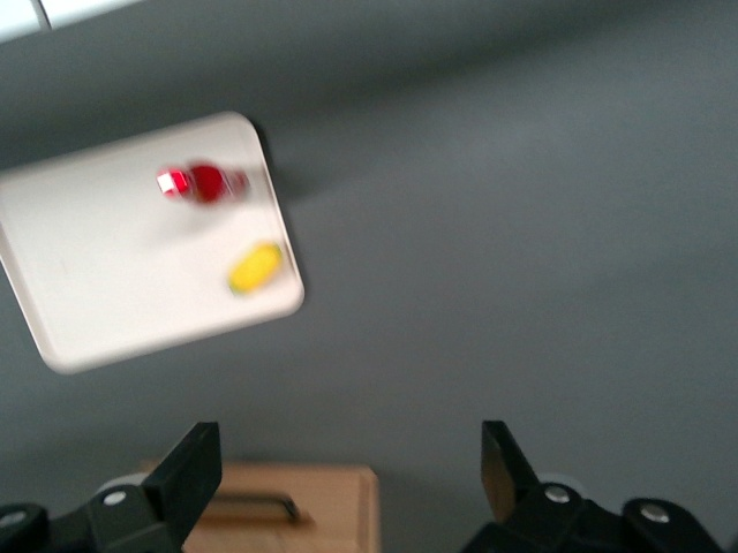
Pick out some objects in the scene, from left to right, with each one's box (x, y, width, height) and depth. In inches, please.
1. white tray: [0, 114, 303, 259], 23.5 in
2. red bottle: [157, 162, 91, 42], 17.4 in
3. yellow oval object: [228, 242, 55, 51], 22.7 in

